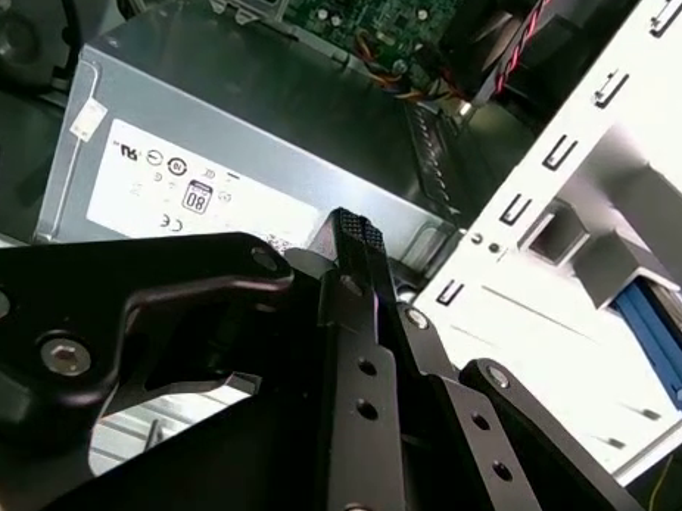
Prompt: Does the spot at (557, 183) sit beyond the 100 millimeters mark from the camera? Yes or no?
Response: Yes.

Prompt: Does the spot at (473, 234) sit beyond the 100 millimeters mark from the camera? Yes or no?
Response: Yes.

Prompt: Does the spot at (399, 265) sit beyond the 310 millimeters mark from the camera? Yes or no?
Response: No.

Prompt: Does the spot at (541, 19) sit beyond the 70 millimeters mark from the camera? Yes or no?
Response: Yes.

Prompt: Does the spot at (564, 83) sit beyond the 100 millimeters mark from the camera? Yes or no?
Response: Yes.

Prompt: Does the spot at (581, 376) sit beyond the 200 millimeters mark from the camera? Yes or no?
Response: Yes.

